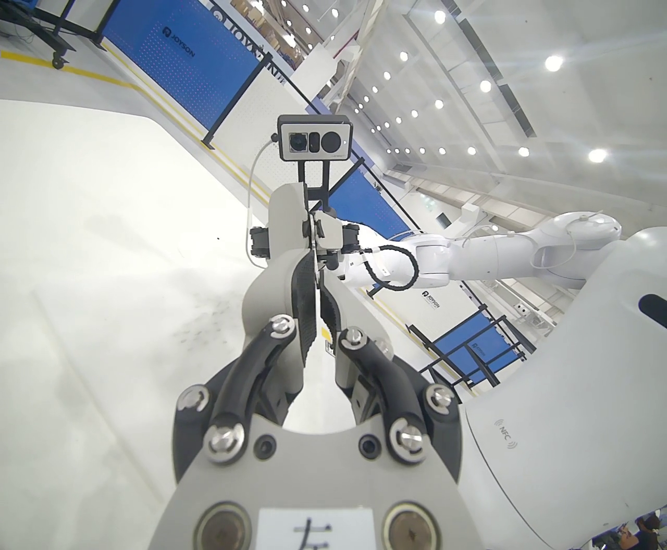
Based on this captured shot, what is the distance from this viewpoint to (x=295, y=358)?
0.09 metres

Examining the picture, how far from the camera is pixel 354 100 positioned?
6.15m

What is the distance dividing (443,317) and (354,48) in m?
5.26

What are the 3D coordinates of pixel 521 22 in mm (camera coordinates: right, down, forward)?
(2552, -3264, 2800)

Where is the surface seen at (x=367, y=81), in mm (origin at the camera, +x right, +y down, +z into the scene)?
(1036, -4682, 5857)

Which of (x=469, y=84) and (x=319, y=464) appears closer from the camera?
(x=319, y=464)

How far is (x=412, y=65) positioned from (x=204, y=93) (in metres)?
4.49

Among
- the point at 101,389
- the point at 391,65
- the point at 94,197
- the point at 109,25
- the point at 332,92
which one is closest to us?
the point at 101,389

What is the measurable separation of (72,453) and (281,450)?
19.3cm

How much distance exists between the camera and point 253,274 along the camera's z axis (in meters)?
0.47

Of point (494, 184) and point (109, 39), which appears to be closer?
point (109, 39)

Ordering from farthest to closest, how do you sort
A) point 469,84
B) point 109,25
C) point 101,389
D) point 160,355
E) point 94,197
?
point 469,84 > point 109,25 > point 94,197 > point 160,355 > point 101,389

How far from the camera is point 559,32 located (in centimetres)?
255.3

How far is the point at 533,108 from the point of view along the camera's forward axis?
3.67 metres

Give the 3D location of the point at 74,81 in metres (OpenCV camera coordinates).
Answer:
(-1.767, -1.364, 1.551)

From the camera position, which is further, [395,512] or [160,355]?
[160,355]

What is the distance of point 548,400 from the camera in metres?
0.30

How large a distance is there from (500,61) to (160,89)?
4703mm

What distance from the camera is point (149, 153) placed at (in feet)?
1.50

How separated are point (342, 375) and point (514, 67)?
17.566 ft

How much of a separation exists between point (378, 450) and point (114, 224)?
0.37m

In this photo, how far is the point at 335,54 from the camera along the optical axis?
4568mm

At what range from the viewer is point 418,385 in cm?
7.9
